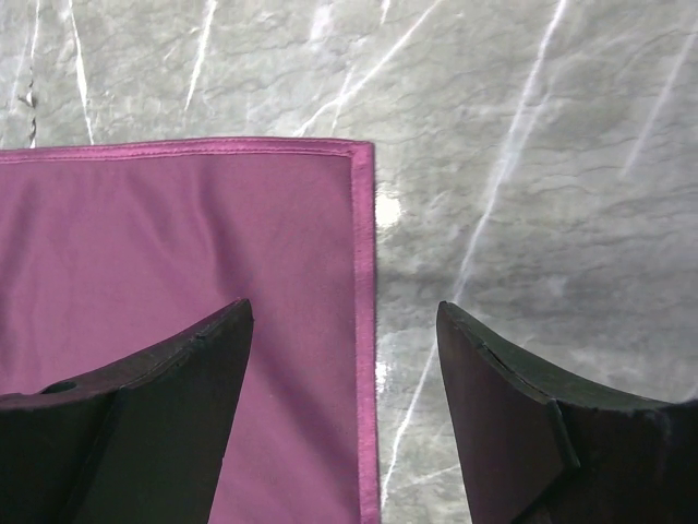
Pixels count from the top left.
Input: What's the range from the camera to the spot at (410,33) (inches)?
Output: 6.7 in
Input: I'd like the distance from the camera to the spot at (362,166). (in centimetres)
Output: 18.3 cm
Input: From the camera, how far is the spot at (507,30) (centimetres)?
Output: 16.1 cm
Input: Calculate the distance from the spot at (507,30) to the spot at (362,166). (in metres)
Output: 0.075 m
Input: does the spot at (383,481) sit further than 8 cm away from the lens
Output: Yes
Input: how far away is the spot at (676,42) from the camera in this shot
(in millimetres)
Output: 146 mm
